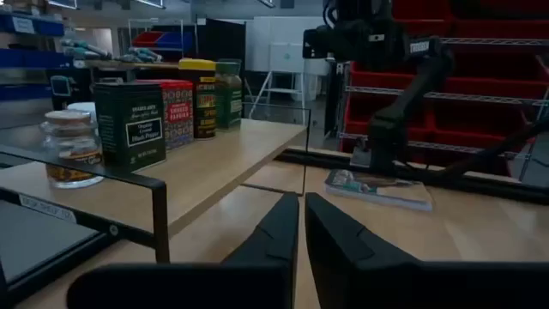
1. At which pixel can you see a small brownish jar, and how far away, in mm?
<70, 148>, 227 mm
